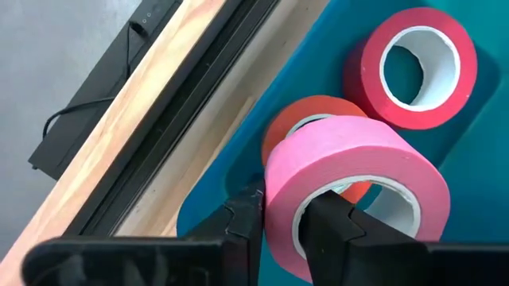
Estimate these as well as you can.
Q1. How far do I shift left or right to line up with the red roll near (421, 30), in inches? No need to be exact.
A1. Right 3 inches

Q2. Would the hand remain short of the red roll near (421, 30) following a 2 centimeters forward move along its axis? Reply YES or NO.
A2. YES

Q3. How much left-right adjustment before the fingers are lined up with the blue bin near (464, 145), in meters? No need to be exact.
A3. Right 0.12 meters

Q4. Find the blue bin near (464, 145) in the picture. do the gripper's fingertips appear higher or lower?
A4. Lower

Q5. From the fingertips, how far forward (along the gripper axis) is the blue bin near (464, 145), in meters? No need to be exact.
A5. 0.05 meters

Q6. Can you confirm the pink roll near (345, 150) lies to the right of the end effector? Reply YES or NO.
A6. YES

